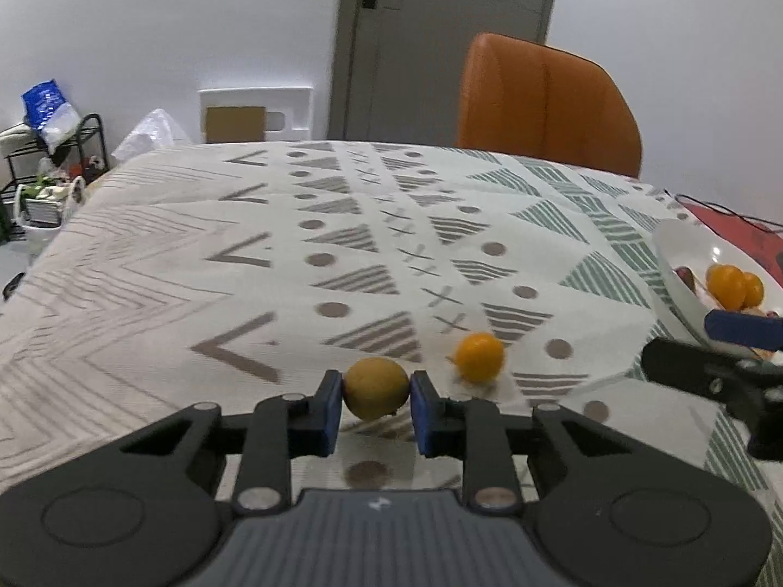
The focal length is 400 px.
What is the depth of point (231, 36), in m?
1.275
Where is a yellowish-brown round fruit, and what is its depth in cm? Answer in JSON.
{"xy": [375, 387], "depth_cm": 14.4}
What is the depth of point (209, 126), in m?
1.430
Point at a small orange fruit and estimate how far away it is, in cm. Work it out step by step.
Pixel: (479, 356)
Edges: (466, 382), (491, 333)
Size in the image = √((491 - 466)² + (382 - 333)²) = 55 px
Real size ≈ 2.8 cm
Distance from the camera = focal length × real size / size in the image = 400 × 2.8 / 55 = 20.4 cm
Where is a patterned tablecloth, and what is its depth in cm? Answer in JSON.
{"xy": [219, 275], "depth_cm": 23.4}
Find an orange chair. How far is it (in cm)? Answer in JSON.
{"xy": [545, 102], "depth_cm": 72.0}
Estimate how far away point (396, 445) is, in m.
0.167
